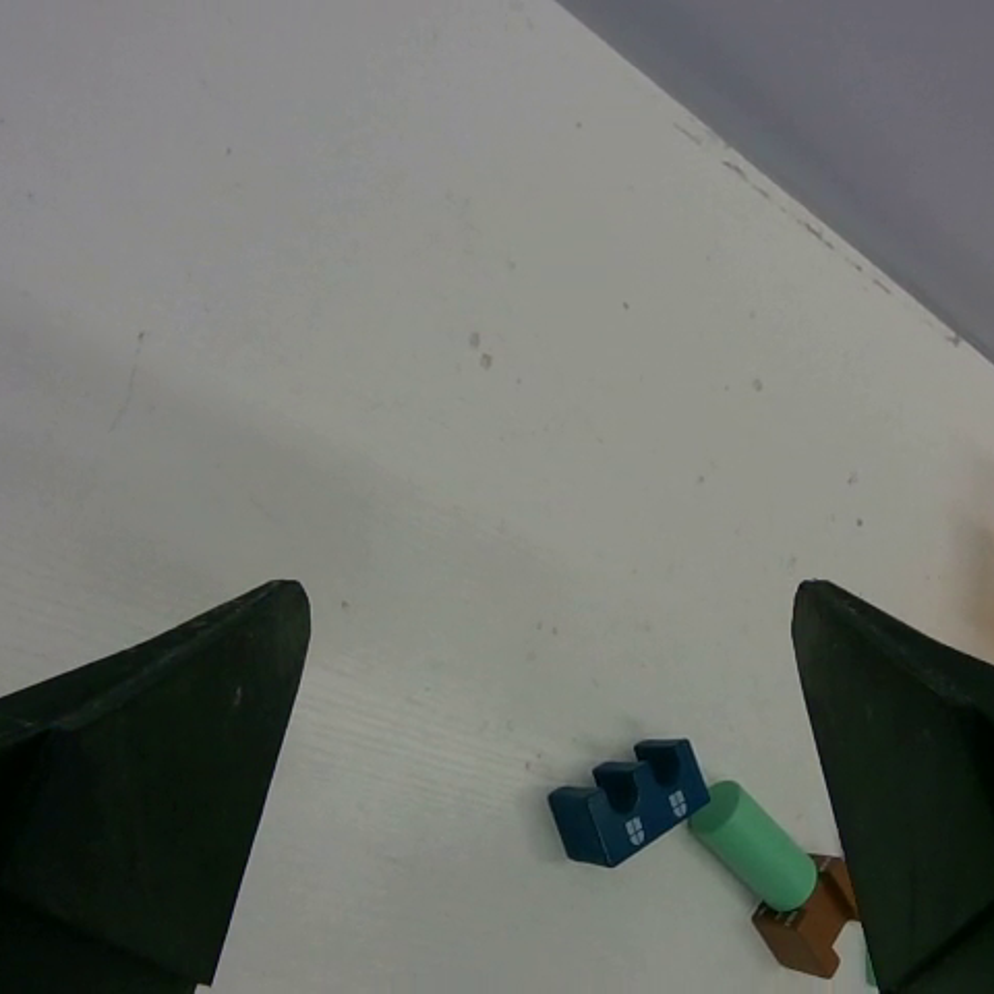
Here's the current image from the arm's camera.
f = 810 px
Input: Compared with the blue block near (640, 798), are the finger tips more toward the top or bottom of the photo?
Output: top
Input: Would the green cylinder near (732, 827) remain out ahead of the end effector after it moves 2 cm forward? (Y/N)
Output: Y
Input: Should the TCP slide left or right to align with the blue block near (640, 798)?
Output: right
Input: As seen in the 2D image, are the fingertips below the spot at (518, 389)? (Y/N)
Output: Y
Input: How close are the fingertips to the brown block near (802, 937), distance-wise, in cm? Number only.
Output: 28.7
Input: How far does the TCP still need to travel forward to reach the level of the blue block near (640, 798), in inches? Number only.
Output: 1.9
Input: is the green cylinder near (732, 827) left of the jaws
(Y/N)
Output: N
